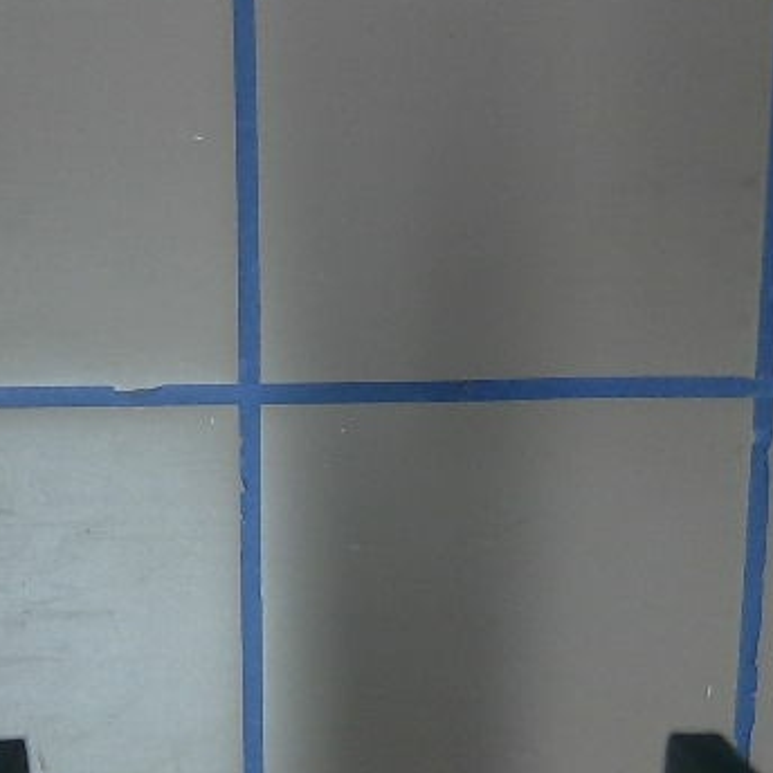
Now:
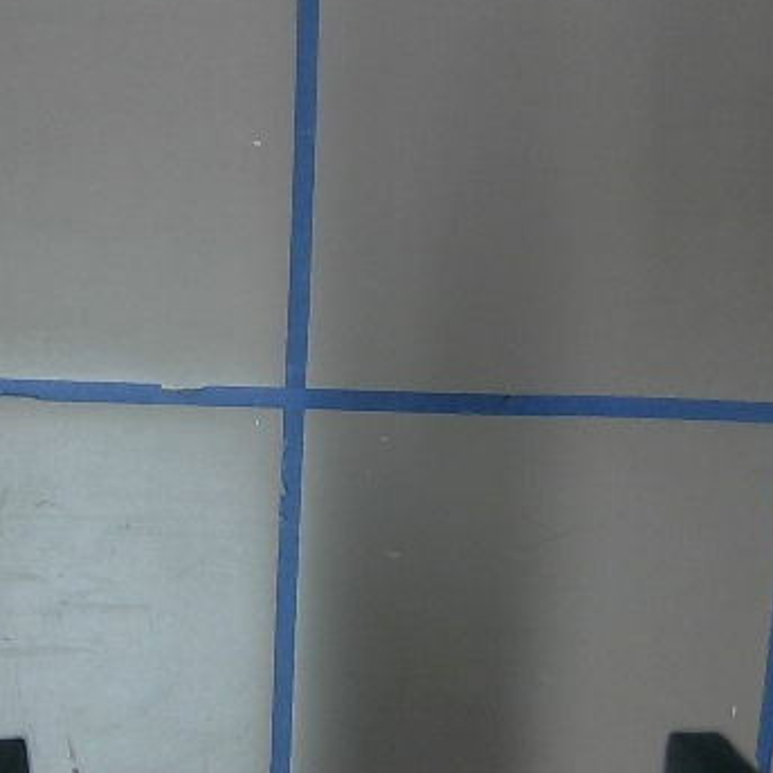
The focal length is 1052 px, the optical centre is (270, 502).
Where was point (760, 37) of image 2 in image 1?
[700, 9]
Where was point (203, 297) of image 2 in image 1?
[152, 297]
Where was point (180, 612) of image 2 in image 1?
[145, 616]
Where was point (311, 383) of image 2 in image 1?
[265, 378]
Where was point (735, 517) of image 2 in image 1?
[701, 495]
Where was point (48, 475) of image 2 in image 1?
[4, 483]
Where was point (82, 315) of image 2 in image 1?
[31, 320]
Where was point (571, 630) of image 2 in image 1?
[541, 616]
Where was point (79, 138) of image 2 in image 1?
[20, 141]
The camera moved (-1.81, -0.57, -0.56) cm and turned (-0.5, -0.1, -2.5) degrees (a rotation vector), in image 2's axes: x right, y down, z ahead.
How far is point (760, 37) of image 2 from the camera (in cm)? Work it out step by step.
Same point in image 1: (700, 9)
Lens distortion: small
Corrected for the turn = (700, 9) rotated by (0.5, 0.1, 2.5) degrees = (725, 17)
Parallax in x = 725 - 760 = -35 px
Pixels from centre = 725 - 270 = 455 px
Depth = (focal length · move right - pixels from centre · move ahead) / parallax = (1052 · (-1.81) - 455 · (-0.56)) / (-35) = (-1904.12 - (-254.8)) / (-35) = -1649.32 / (-35) = 47.1 cm
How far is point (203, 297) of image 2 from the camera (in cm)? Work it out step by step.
Same point in image 1: (152, 297)
Lens distortion: small
Corrected for the turn = (152, 297) rotated by (0.5, 0.1, 2.5) degrees = (163, 283)
Parallax in x = 163 - 203 = -40 px
Pixels from centre = 163 - 270 = -107 px
Depth = (focal length · move right - pixels from centre · move ahead) / parallax = (1052 · (-1.81) - (-107) · (-0.56)) / (-40) = (-1904.12 - 59.92) / (-40) = -1964.04 / (-40) = 49.1 cm
